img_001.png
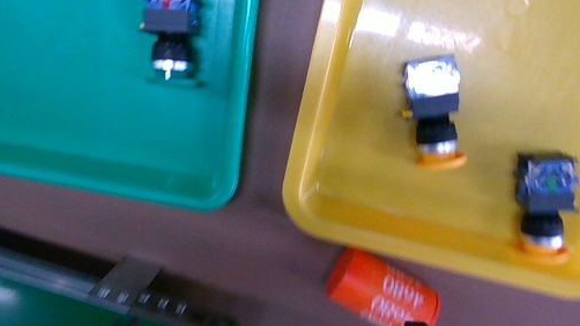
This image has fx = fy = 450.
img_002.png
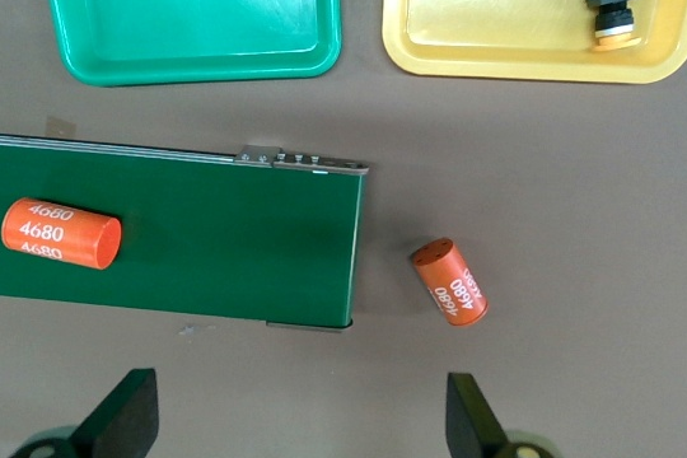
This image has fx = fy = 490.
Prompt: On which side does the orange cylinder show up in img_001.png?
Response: right

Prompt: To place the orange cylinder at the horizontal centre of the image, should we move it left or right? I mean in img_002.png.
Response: right

